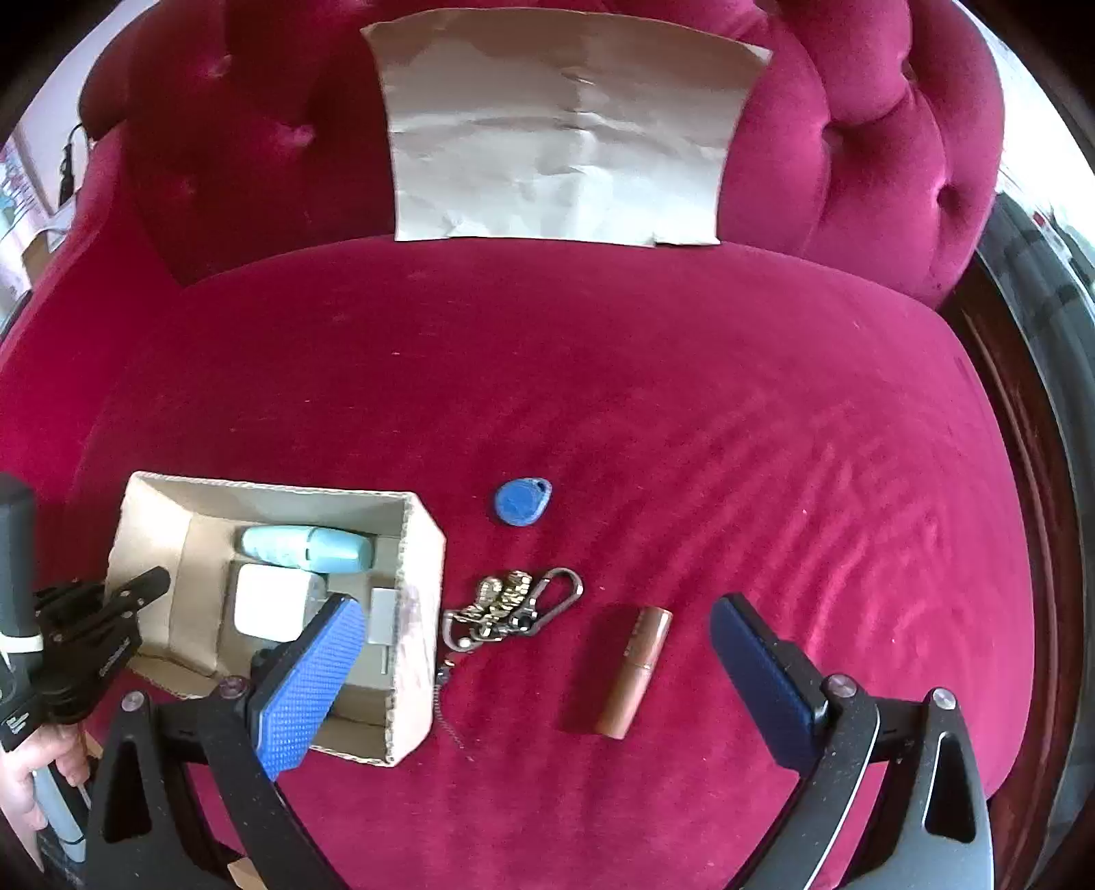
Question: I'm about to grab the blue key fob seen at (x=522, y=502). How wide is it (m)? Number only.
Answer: 0.031

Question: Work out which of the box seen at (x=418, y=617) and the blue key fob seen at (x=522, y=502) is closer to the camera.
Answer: box

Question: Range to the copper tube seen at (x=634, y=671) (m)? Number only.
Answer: 0.192

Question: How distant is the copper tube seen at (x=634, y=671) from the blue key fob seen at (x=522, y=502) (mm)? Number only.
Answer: 111

